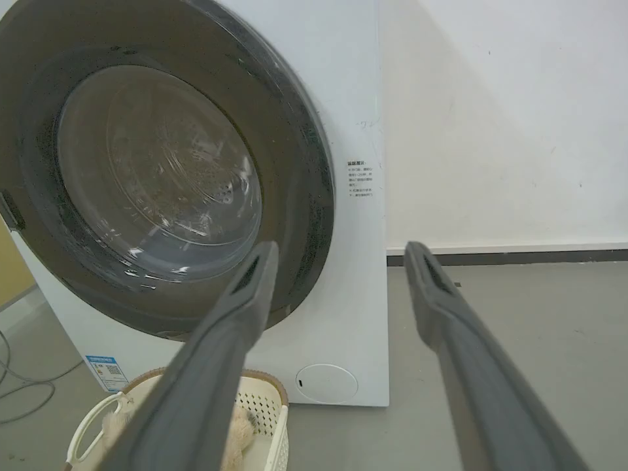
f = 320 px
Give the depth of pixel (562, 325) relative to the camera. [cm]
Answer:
73.4 cm
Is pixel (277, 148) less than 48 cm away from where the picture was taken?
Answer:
yes
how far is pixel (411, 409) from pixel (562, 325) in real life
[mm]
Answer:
448 mm
